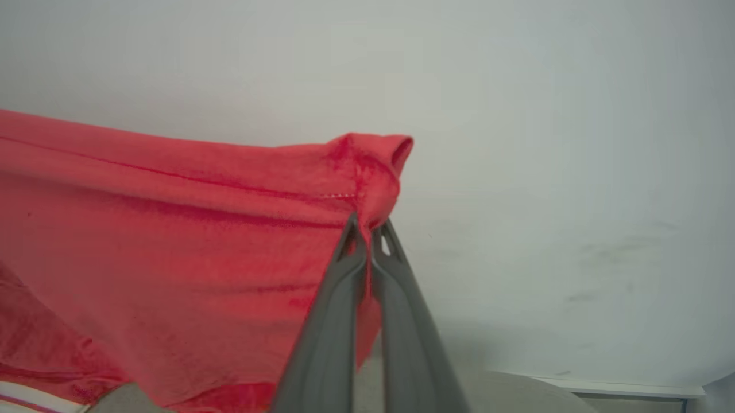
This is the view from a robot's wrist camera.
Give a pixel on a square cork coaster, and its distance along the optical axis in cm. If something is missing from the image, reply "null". null
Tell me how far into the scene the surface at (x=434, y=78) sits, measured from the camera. approximately 22.8 centimeters
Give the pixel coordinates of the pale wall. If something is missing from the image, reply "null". (x=574, y=143)
